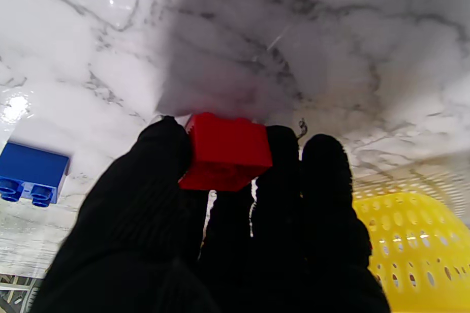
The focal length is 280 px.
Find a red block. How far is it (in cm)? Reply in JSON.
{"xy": [226, 151], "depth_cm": 10.8}
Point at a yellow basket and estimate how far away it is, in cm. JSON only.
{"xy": [427, 253], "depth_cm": 13.6}
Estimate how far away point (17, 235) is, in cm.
34.4
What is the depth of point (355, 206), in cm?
17.7
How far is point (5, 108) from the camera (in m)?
0.123
